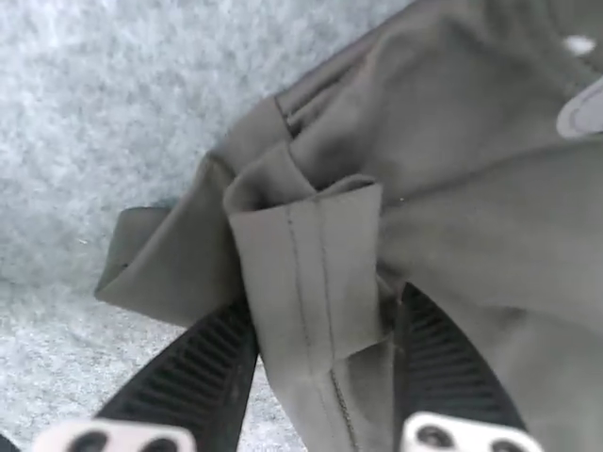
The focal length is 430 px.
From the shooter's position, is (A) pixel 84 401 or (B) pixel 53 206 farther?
(A) pixel 84 401

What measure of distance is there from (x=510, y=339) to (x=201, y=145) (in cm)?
11.7

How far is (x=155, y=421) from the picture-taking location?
0.258 feet

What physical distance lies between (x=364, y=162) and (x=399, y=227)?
0.023 meters

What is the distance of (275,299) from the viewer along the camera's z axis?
0.386ft

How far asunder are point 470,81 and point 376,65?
0.087ft

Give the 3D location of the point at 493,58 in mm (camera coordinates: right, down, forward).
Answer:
(50, -41, 109)

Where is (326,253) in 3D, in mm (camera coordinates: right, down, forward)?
(8, 9, 115)

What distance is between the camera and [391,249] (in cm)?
13.0

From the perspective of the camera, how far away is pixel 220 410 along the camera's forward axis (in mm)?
86

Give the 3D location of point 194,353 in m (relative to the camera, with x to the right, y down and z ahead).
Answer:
(-0.023, 0.030, 0.097)

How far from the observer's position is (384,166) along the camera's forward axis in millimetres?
120

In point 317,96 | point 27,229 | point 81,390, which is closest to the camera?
point 317,96

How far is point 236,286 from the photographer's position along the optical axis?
5.10 inches

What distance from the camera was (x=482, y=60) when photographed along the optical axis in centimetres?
10.9

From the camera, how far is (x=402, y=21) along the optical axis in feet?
0.340

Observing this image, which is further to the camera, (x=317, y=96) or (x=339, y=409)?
(x=339, y=409)

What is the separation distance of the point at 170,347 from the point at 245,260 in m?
0.029

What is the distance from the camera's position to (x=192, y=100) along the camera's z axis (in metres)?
0.115

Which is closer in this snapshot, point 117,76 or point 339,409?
point 117,76

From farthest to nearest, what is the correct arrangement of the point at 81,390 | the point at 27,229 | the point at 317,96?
the point at 81,390
the point at 27,229
the point at 317,96

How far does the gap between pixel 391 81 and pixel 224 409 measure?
0.086 m
